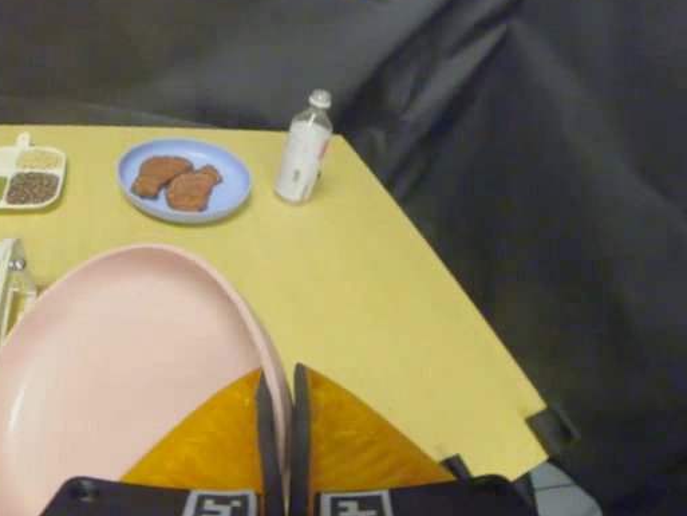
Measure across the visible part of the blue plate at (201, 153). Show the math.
Real size: about 20.9 cm
Opposite edges: (118, 180), (251, 180)
Size in pixels = 251 - 118 = 133 px
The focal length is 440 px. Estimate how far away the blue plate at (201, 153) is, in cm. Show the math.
Distance = focal length * real size / size in pixels = 440 * 20.9 / 133 = 69.1 cm
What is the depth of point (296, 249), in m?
0.606
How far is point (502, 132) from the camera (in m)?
0.987
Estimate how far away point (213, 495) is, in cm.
6.5
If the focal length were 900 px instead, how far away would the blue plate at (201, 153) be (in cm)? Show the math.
Distance = focal length * real size / size in pixels = 900 * 20.9 / 133 = 141.4 cm
